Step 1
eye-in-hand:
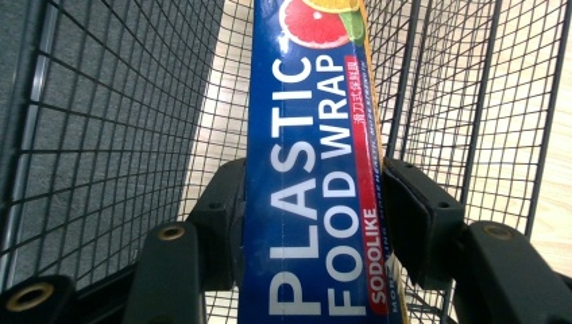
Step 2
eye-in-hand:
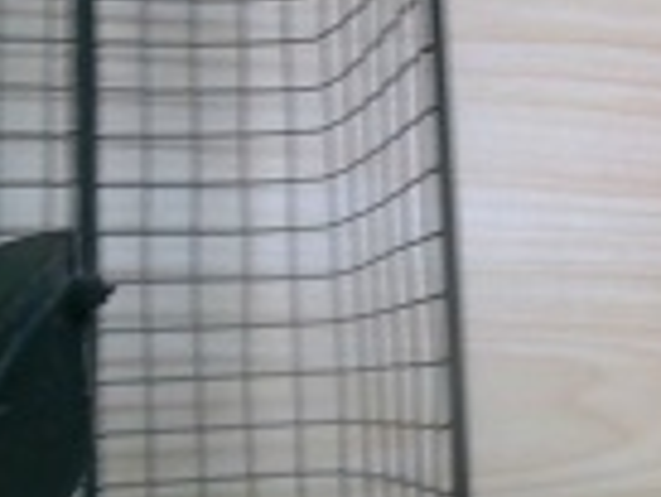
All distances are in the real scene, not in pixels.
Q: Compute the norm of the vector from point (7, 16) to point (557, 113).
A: 178 mm
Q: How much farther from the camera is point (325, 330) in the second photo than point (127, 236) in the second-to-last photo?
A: 157 mm
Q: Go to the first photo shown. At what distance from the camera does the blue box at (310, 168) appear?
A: 84 mm
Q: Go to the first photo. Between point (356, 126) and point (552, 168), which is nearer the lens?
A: point (356, 126)
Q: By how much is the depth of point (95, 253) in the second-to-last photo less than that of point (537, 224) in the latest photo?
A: 213 mm
